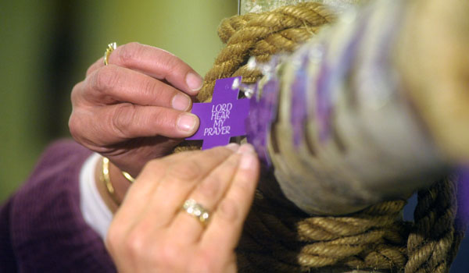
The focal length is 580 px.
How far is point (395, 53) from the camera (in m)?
0.190
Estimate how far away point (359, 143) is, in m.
0.202
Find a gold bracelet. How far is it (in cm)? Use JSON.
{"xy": [109, 181], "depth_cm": 42.4}
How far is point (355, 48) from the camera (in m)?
0.200
